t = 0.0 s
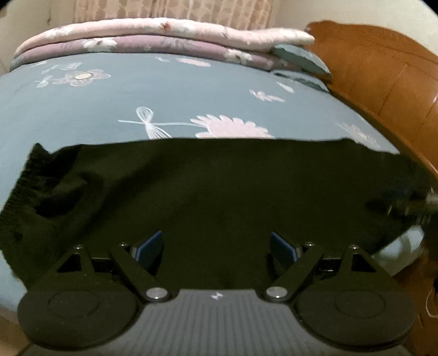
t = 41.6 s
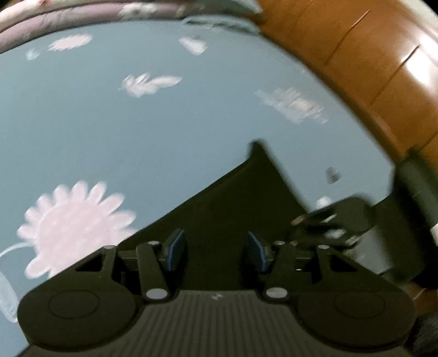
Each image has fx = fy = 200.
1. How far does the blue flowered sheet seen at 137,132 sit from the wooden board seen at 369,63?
~83 centimetres
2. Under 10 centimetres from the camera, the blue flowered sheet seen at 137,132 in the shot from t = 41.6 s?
no
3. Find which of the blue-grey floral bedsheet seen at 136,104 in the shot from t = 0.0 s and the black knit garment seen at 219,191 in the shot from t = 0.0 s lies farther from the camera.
Looks like the blue-grey floral bedsheet.
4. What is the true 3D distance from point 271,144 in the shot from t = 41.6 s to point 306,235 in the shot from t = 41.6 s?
The distance is about 18 centimetres.
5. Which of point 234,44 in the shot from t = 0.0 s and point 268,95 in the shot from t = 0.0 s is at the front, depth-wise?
Point 268,95 in the shot from t = 0.0 s sits closer.
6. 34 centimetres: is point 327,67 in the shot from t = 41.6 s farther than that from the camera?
yes
